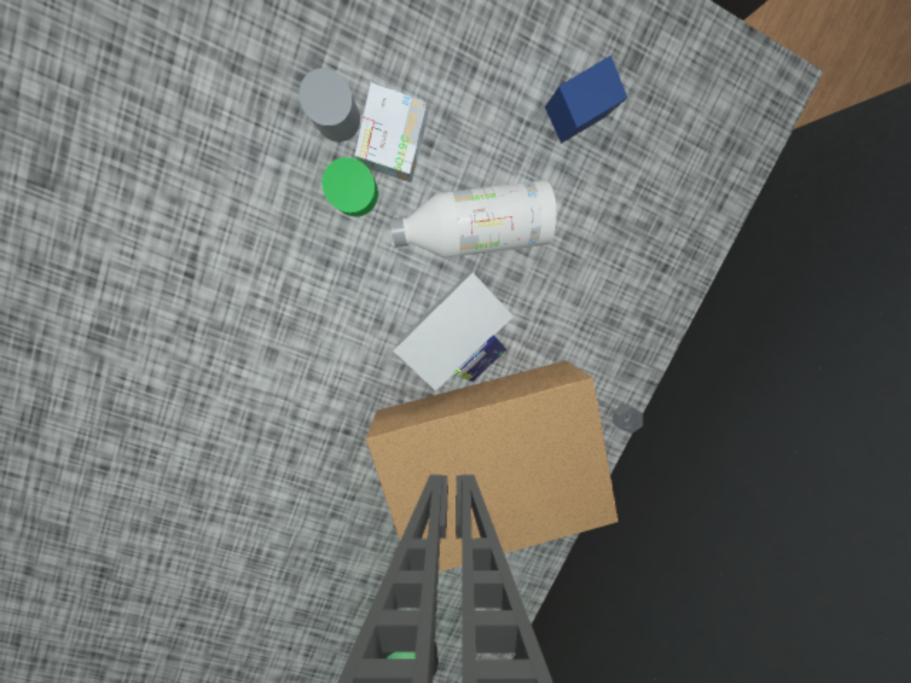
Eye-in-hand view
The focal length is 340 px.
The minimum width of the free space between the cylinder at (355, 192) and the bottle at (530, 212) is 1.1 inches.
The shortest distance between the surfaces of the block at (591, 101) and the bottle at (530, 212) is 2.3 inches.
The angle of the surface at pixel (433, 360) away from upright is 90 degrees.
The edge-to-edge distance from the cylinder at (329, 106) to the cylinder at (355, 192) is 1.0 inches.
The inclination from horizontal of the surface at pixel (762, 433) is 90 degrees.
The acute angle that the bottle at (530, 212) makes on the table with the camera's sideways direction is 8 degrees.
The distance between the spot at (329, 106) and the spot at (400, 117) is 2.7 inches.
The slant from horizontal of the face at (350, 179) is 0 degrees.
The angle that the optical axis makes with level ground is 78 degrees.
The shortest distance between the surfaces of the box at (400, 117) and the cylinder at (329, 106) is 0.5 inches.
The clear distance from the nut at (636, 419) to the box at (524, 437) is 1.9 inches.
